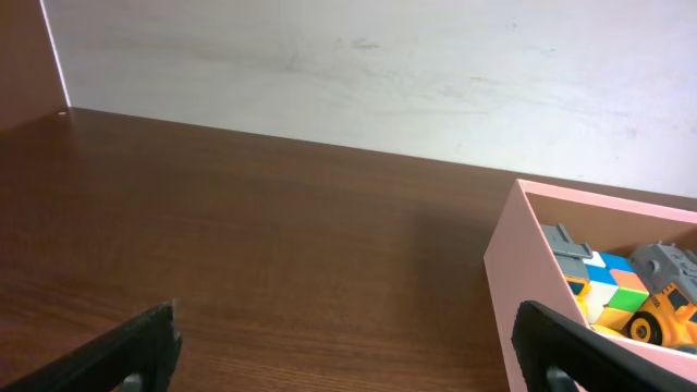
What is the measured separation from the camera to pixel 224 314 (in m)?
0.293

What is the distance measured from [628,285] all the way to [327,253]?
277 mm

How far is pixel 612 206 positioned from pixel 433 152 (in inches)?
12.26

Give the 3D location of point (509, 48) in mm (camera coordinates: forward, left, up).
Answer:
(524, -238, 222)

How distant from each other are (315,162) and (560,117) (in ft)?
1.321

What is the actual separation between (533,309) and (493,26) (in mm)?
532

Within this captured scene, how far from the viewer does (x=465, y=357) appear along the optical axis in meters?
0.285

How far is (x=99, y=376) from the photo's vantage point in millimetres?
67

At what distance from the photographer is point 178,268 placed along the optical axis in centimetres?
33.2

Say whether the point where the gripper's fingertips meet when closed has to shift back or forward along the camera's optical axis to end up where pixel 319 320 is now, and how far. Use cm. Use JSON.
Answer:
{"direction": "forward", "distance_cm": 20.5}

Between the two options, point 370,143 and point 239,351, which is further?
point 370,143

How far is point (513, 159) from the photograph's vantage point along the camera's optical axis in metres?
0.612

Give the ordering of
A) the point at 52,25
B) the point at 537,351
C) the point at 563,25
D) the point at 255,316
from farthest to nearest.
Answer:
the point at 52,25 → the point at 563,25 → the point at 255,316 → the point at 537,351

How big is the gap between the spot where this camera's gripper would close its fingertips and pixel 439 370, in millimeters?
215

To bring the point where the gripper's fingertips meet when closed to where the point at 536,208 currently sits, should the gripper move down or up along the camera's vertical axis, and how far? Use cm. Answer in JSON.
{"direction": "up", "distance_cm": 2.2}

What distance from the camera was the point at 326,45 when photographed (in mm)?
545

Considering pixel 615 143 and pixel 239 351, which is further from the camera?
pixel 615 143

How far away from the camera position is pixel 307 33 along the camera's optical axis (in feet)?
1.766

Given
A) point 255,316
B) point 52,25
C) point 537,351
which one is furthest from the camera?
point 52,25

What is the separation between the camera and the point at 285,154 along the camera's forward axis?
574 mm

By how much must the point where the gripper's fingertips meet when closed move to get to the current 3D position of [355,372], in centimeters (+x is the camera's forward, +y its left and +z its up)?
(16.7, -0.5, -9.7)

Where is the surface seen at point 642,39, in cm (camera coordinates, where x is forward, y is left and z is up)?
(50.2, -41.9, 22.6)

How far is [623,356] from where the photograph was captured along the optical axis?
63 mm

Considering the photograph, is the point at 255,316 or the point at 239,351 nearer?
the point at 239,351

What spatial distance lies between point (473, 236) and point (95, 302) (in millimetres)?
390

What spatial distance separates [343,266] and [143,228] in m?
0.218

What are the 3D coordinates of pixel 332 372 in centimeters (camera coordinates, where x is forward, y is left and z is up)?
(26.1, 1.3, -13.0)
